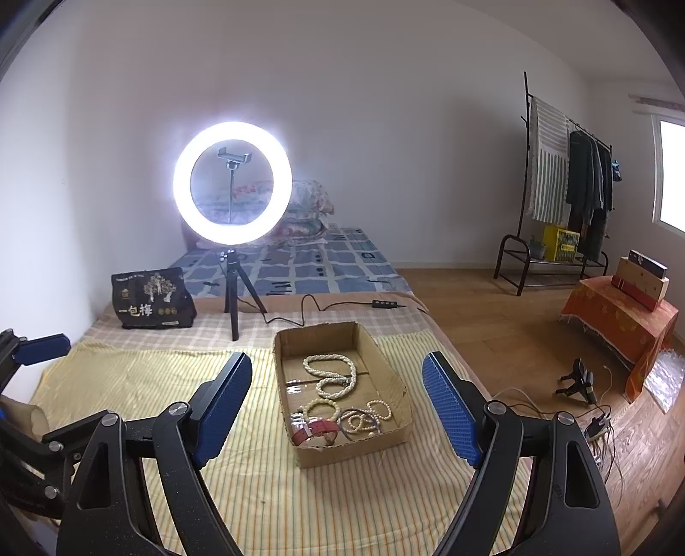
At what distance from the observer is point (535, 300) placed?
1478 millimetres

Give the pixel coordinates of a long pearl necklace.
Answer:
(332, 377)

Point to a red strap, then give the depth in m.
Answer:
(315, 430), 0.288 m

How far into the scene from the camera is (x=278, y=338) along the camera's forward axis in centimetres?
48.0

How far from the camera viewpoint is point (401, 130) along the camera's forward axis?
155.6 cm

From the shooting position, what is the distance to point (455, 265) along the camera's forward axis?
2.02 m

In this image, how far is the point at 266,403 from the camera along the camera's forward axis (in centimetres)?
39.4

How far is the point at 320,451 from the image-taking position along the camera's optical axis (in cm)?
27.1

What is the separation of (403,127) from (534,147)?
98.2 centimetres

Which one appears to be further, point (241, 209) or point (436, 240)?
point (436, 240)

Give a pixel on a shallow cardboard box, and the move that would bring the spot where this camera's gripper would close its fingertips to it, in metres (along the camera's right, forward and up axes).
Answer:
[388,368], offset (0.082, 0.279, -0.100)

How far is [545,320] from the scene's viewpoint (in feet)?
4.05

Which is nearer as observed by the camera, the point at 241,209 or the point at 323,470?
the point at 323,470

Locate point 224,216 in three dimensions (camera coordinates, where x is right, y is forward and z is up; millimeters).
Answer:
(-245, 523, 147)

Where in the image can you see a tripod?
(233, 184)

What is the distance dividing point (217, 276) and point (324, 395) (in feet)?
2.30

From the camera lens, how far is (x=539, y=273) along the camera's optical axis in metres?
1.90

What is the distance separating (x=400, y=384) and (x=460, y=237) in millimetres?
1859

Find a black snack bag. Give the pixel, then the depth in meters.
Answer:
(152, 300), 0.550 meters

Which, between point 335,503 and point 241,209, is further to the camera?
point 241,209

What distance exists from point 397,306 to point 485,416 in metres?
0.66

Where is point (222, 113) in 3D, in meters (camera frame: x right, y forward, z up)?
(-0.767, 1.379, 1.146)
